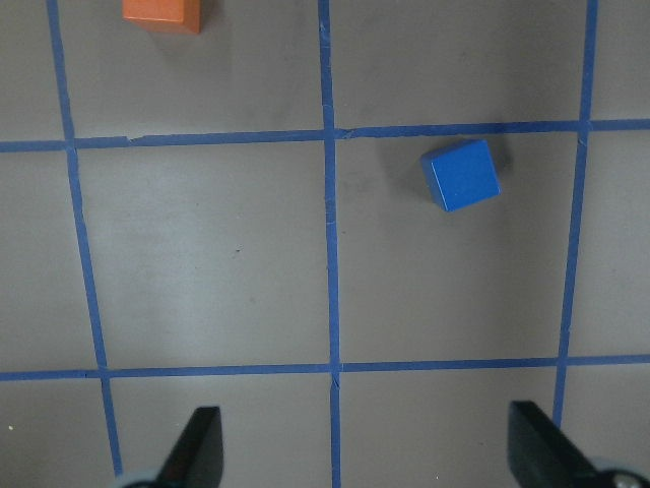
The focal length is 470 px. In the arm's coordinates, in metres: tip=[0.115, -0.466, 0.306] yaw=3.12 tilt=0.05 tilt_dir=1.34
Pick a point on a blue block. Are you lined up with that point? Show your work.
Blue block: pixel (459, 170)
Going straight down, the gripper lands at: (343, 251)
Offset right in the image: about 0.098 m
Offset up in the image: about 0.078 m
Image right, in the arm's axes = (cos(yaw), sin(yaw)) = (cos(3.12), sin(3.12)) = (-1.000, 0.022)
Image up, in the arm's axes = (-sin(yaw), cos(yaw)) = (-0.022, -1.000)
Move = offset right * image right + offset up * image up = 0.098 * (-1.000, 0.022) + 0.078 * (-0.022, -1.000) = (-0.100, -0.076) m
New position = tip + move = (0.115, -0.466) + (-0.100, -0.076) = (0.015, -0.542) m
Length of the move = sqrt((-0.100)^2 + (-0.076)^2) = 0.126 m
Lined up (within 0.02 m)? 0.126 >= 0.02, so no
